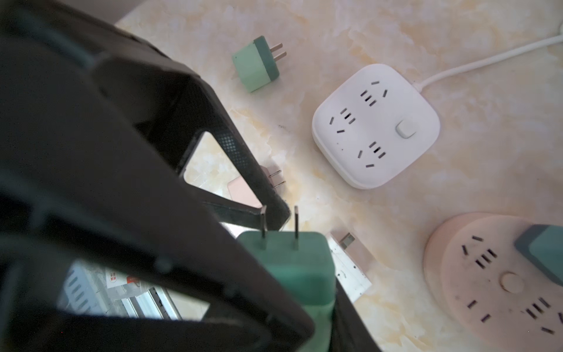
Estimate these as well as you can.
The green plug near <286, 271> is at a depth of 0.068 m.
The distance between the lens and the bench near <335, 30> is 0.237 m.
The estimated distance from the spot at <289, 233> to the round pink socket near <487, 274> is 0.189 m.
From the look of it, the spot at <410, 266> is 0.198 m from the camera.
The 3D distance between the white power strip near <376, 125> and the bench near <335, 30> comes to 0.131 m.
Measured from the camera, the round pink socket near <487, 274> is 0.161 m away.
In the depth comparison of the white power strip near <376, 125> and the spot at <382, 43>, the closer one is the white power strip near <376, 125>.
For the spot at <289, 233> versus the spot at <493, 51>, closer to the camera is the spot at <289, 233>.
